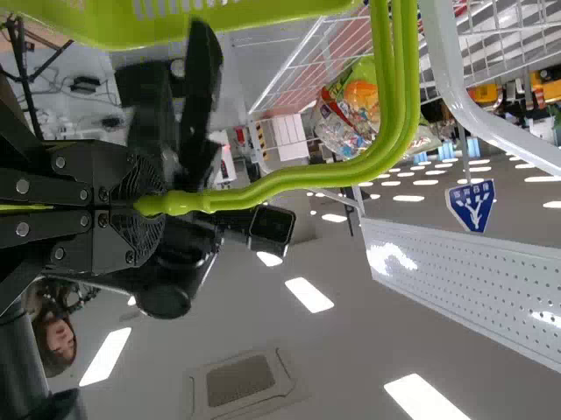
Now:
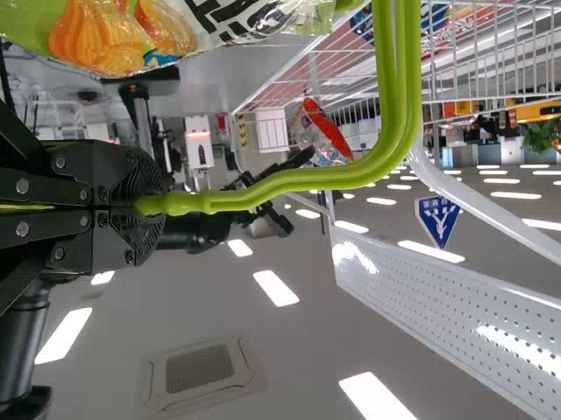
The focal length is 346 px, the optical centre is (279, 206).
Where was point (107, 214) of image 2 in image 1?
on the gripper
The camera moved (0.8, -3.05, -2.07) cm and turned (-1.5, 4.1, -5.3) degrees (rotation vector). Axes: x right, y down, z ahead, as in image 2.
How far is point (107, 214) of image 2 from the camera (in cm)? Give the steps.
Same point in image 1: it moves with the camera, so can't triangulate
Depth ≈ 15.8 cm
